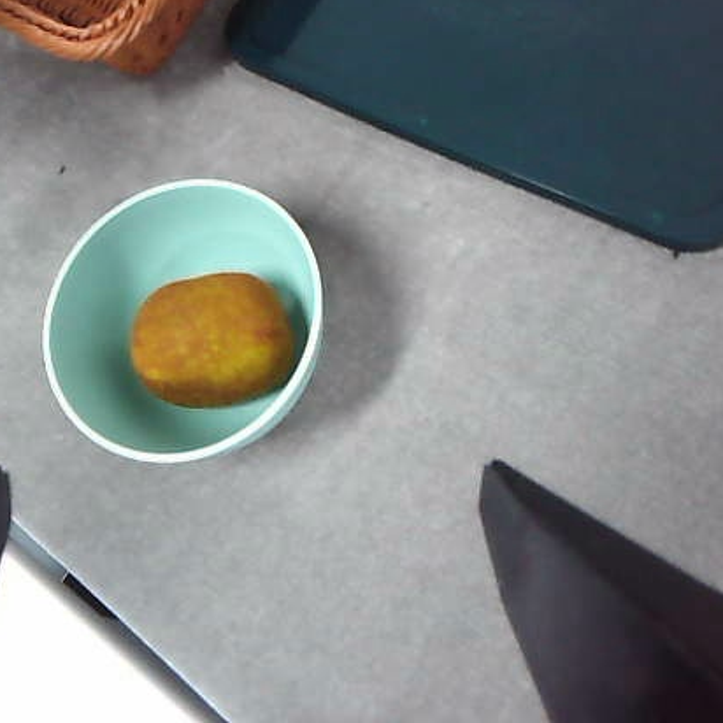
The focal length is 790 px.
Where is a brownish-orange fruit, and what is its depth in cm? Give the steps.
Pixel: (209, 337)
Edge pixels: (133, 356), (290, 326)
Apparent size = √((290 − 133)² + (356 − 326)²) = 160 px
Actual size ≈ 6.7 cm
Depth = focal length × actual size ÷ apparent size = 790 × 6.7 ÷ 160 = 33.1 cm
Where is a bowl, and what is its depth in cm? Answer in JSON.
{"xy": [179, 230], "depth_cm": 36.7}
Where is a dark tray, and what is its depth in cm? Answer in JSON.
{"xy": [579, 39], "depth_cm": 36.6}
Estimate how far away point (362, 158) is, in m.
0.383
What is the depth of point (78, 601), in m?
0.350
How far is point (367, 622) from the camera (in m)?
0.309
